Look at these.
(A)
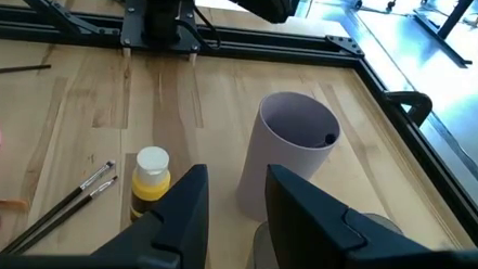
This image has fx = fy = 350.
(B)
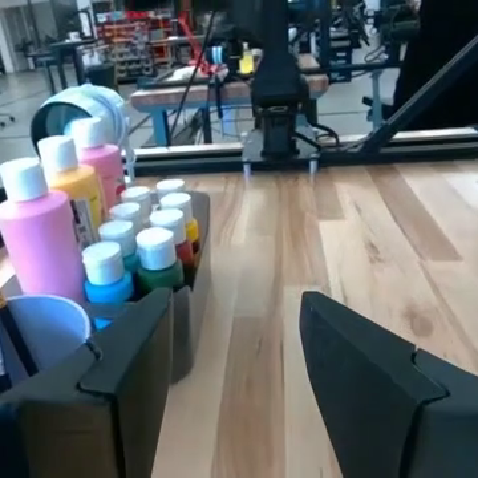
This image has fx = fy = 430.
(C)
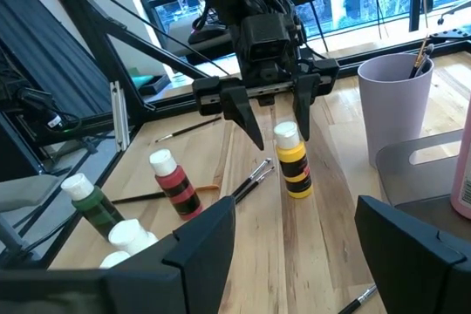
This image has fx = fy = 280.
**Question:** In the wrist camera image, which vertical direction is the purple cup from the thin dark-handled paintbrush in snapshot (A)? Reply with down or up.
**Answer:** up

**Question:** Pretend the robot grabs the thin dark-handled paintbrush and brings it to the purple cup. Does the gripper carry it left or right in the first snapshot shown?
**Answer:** right

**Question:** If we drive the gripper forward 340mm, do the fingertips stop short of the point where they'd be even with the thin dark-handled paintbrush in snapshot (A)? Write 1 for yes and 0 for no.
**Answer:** 0

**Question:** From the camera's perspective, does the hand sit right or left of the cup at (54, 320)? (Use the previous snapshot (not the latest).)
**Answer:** right

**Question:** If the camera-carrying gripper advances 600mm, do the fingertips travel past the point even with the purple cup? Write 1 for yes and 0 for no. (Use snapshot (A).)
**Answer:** 1

